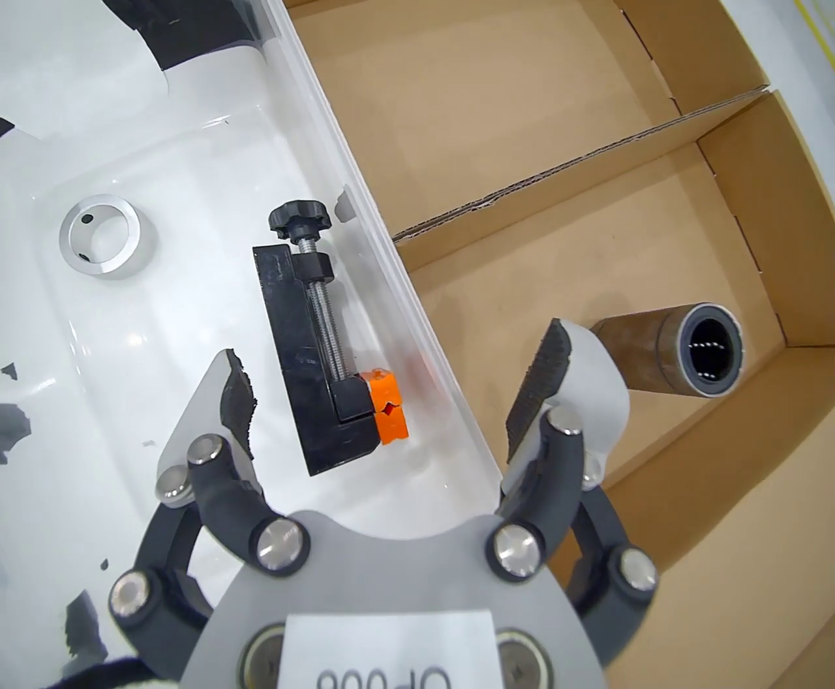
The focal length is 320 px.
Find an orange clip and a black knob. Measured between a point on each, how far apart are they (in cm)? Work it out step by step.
Orange clip: at (387, 400), depth ≈ 14.7 cm
Black knob: at (294, 221), depth ≈ 16.4 cm
Offset across the image ≈ 10.2 cm
Depth offset = 16.4 - 14.7 = 1.7 cm
Total distance = sqrt(offset across the image^2 + depth offset^2) = sqrt(10.2^2 + 1.7^2) = 10.3 cm
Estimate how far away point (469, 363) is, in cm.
21.0
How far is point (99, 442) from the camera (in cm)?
18.0
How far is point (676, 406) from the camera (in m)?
0.23
